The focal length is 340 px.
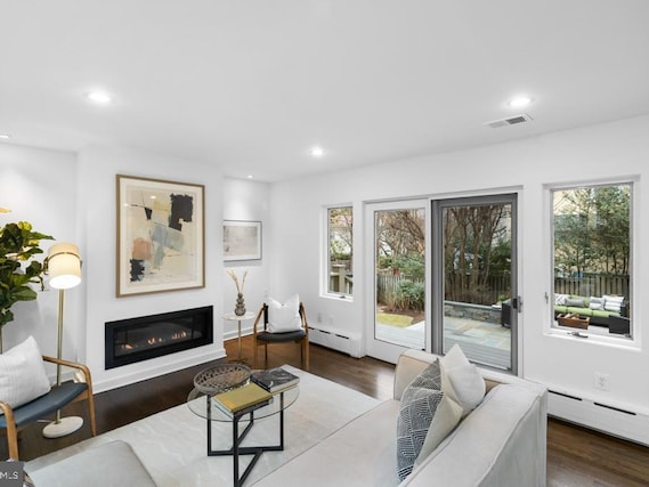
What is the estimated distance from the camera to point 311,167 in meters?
4.57

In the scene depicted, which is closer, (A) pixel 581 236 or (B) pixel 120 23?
(B) pixel 120 23

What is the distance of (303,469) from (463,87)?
7.71ft

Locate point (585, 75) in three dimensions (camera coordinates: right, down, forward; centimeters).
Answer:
(152, -98, 209)

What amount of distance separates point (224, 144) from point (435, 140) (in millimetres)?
2082

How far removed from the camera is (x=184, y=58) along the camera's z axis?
1.81 meters

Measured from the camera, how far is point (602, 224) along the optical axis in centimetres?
306

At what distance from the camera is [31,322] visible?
11.2ft

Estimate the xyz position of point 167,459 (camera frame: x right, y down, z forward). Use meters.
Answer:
(-1.10, 1.50, 2.35)

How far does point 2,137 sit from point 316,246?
3.67 metres

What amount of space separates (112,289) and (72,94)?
6.68 ft

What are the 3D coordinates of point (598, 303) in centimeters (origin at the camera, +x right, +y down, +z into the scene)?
(236, 52, 309)

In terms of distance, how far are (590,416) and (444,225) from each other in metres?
2.10

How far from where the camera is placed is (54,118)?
2.62m

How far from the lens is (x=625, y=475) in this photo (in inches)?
92.6

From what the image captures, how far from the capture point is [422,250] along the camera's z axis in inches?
165

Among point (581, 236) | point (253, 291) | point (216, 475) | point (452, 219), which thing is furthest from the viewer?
point (253, 291)

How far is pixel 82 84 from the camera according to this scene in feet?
6.80

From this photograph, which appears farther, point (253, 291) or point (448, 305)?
point (253, 291)

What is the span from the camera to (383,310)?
456 centimetres

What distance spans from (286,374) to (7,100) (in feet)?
9.08

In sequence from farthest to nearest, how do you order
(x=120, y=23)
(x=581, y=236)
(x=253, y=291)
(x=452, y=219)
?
(x=253, y=291) > (x=452, y=219) > (x=581, y=236) > (x=120, y=23)
